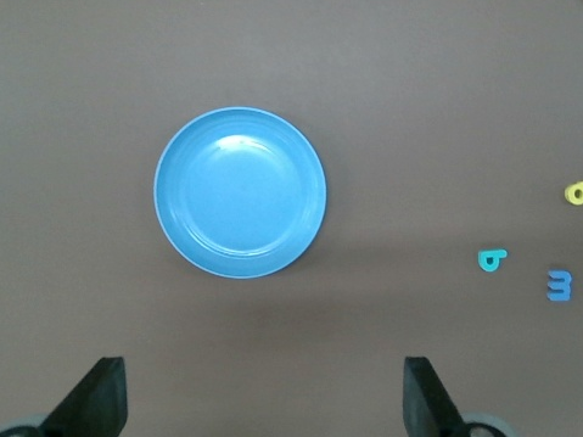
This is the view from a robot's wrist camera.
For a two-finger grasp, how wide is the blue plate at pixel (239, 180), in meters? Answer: 0.196 m
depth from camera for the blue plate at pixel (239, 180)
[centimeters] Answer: 55.6 cm
